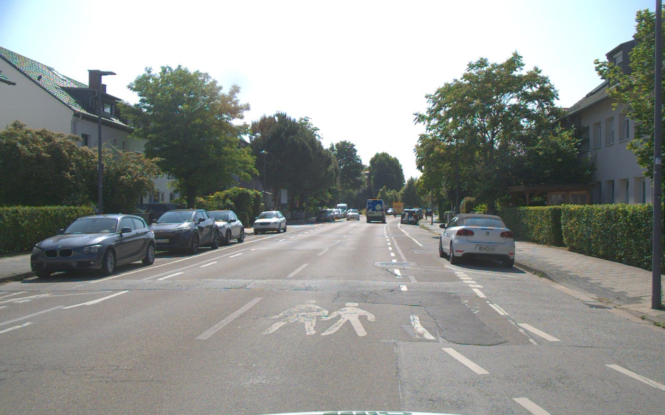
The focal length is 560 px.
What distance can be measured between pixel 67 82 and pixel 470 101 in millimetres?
26245

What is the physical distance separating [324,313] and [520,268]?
8963 millimetres

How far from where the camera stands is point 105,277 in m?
12.6

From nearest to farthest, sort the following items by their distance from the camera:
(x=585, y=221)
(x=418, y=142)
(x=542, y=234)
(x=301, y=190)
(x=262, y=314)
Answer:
(x=262, y=314), (x=585, y=221), (x=542, y=234), (x=418, y=142), (x=301, y=190)

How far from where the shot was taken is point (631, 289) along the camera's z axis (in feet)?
35.6

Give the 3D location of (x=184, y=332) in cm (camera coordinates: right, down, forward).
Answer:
(-181, 145, 659)

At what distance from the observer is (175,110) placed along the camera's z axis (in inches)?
1367

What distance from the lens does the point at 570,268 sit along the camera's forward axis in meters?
13.6

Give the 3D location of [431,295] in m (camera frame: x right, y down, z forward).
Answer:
(1.66, 1.54, 9.92)

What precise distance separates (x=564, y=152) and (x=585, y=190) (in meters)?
2.43

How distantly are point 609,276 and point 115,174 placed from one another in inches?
854

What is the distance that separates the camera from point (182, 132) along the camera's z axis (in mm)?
33692

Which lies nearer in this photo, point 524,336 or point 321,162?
point 524,336

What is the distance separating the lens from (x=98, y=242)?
13229mm

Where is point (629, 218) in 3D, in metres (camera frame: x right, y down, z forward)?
(7.45, 0.35, 14.29)

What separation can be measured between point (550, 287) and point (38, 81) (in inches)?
1220

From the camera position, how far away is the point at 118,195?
25.5m

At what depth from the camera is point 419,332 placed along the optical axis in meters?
6.65

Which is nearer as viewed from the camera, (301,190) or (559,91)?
(559,91)

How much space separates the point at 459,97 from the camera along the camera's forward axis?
1371 inches

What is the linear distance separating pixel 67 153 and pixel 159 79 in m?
13.8

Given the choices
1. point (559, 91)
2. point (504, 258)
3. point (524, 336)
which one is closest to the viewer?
point (524, 336)

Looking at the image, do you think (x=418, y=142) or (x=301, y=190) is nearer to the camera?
(x=418, y=142)
